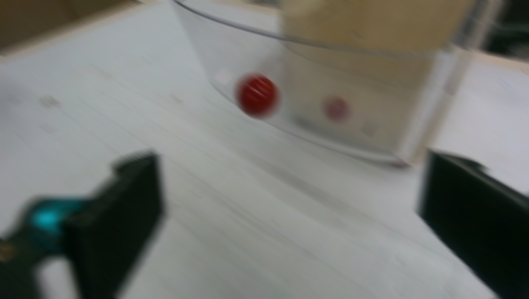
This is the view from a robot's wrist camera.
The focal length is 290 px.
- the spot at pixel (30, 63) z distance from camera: 41.8 centimeters
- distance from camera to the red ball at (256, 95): 11.8 centimeters
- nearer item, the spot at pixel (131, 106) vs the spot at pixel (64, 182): the spot at pixel (64, 182)
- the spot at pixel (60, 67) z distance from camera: 40.1 centimeters
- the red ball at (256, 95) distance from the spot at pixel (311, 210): 11.9 centimeters
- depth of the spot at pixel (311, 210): 20.9 centimeters
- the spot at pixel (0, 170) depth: 26.0 centimeters
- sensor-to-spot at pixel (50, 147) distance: 27.8 centimeters
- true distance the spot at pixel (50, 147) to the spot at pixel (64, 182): 5.9 centimeters
